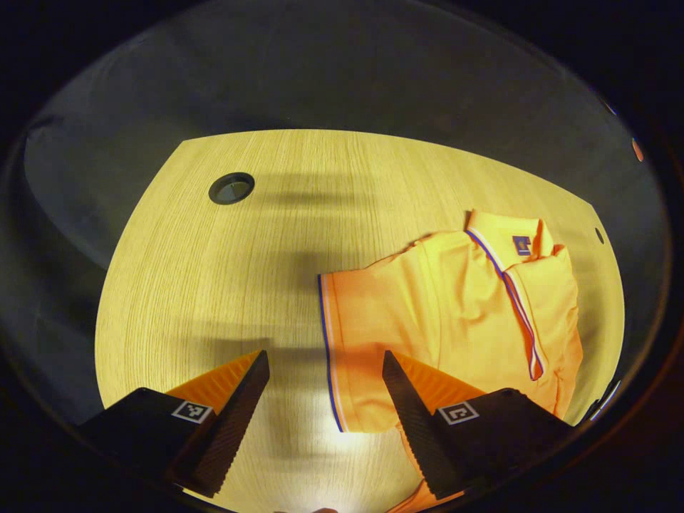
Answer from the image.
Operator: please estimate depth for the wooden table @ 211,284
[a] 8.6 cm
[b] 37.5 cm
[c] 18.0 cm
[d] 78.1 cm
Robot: c
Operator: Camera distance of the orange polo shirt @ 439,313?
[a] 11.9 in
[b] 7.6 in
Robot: b
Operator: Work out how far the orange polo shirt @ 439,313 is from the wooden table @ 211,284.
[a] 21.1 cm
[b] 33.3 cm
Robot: a
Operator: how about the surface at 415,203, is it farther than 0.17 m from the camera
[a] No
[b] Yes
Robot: b
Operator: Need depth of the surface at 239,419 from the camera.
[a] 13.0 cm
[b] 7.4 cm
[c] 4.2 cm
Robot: b
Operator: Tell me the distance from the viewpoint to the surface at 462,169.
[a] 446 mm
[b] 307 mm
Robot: b
